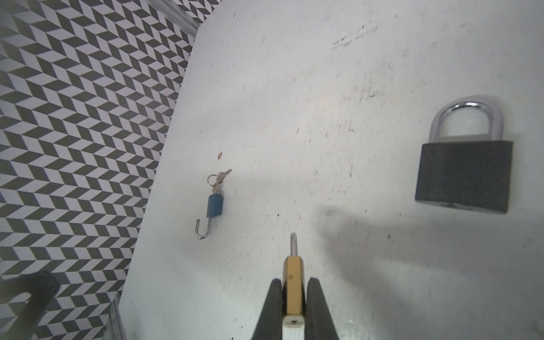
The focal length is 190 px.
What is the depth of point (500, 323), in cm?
7.2
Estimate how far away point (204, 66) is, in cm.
42.4
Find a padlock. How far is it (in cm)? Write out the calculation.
Location: (463, 176)
Opposite edges: (460, 209), (471, 97)
Apparent size = √((471 − 460)² + (209 − 97)²) = 113 px
Physical size ≈ 5.4 cm
Depth = focal length × physical size ÷ apparent size = 190 × 5.4 ÷ 113 = 9.1 cm
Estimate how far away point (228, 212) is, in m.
0.220
